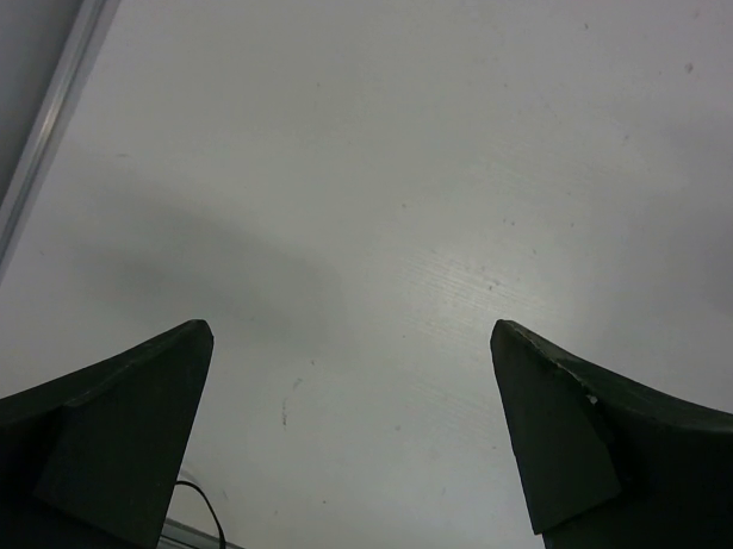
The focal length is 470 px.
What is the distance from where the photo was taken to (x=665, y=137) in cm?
40.3

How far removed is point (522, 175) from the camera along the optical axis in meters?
0.398

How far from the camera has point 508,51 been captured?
397 millimetres

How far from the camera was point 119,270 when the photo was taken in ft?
1.259

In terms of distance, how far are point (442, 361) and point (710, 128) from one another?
12.30 inches

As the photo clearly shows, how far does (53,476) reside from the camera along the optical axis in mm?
76

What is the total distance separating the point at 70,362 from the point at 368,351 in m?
0.248

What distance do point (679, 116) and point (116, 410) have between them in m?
0.479

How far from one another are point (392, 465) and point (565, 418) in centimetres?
32.9

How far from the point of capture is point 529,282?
399 mm

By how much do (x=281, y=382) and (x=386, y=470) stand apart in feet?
0.384

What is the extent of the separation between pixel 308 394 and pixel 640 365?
0.951 ft

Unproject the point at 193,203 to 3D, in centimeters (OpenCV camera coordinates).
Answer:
(-14.4, -5.9, 38.6)

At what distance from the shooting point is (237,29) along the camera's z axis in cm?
38.7

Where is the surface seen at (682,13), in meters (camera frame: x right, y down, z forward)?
(0.275, -0.228, 0.404)

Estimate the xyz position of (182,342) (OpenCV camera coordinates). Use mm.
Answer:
(-51, 19, 128)

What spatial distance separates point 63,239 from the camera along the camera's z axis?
381mm

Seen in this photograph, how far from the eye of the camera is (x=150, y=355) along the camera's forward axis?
0.110 metres
